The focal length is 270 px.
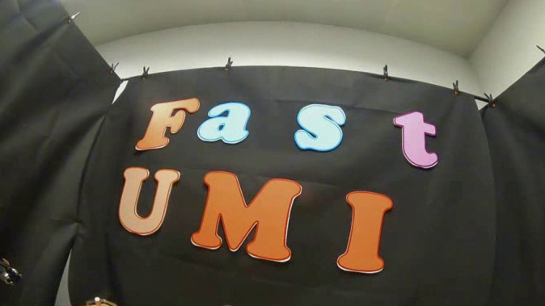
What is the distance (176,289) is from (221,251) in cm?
22.6

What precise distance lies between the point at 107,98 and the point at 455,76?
7.251 feet

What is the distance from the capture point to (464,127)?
0.857 m

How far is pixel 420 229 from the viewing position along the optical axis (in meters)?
0.703

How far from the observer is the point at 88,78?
1.012 meters

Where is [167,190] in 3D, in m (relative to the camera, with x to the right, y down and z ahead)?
(-0.378, 0.137, 0.907)

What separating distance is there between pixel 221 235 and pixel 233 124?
17.96 inches

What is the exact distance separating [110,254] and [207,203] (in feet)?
1.647

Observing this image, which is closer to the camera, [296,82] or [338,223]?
[338,223]

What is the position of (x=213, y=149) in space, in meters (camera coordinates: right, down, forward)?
(-0.211, -0.020, 0.949)

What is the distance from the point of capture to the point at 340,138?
2.902ft

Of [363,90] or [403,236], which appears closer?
[403,236]

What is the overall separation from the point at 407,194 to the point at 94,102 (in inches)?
55.69

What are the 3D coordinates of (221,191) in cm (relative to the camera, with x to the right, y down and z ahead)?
(-16.6, 13.9, 85.9)

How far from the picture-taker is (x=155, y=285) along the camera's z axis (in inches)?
29.65

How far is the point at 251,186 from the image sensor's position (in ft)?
2.792

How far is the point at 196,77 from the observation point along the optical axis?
1.162m

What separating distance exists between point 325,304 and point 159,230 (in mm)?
627

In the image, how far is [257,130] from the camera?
955mm

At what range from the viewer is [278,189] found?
82.9 cm
